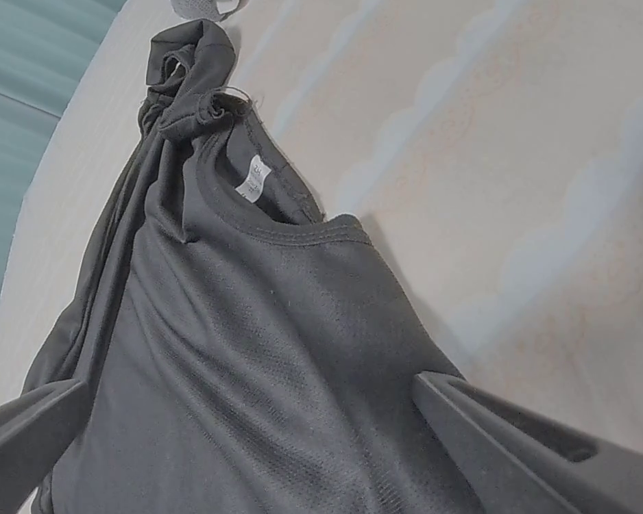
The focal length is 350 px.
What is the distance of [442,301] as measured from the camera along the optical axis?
0.124 meters

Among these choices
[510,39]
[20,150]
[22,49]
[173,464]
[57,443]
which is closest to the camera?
[57,443]

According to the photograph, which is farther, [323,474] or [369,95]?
[369,95]

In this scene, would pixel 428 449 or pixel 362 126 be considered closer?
pixel 428 449

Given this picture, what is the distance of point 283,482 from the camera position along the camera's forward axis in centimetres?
13.0

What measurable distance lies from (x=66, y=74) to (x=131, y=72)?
4.074ft

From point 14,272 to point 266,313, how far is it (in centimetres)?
112.7

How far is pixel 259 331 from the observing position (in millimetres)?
159

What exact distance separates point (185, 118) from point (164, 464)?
0.222 m

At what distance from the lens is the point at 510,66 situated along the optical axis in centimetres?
12.1

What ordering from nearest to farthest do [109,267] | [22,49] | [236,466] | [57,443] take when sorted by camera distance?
[57,443] < [236,466] < [109,267] < [22,49]

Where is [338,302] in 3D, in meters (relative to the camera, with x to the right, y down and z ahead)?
(0.007, 0.017, 0.133)

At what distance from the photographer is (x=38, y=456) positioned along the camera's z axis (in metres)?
0.059

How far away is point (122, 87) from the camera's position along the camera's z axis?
478 mm

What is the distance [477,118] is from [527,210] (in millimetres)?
41

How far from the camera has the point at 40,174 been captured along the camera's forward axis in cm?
97.0

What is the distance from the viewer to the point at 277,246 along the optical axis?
0.153 metres

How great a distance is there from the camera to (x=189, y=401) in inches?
7.03

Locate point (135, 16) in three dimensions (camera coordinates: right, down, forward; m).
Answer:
(-0.410, -0.554, 0.626)

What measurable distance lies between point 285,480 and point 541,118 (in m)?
0.161

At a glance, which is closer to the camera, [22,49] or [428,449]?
[428,449]

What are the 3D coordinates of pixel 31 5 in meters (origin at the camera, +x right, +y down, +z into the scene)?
(-1.147, -1.023, 0.908)

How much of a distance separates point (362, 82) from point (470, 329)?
0.124 m
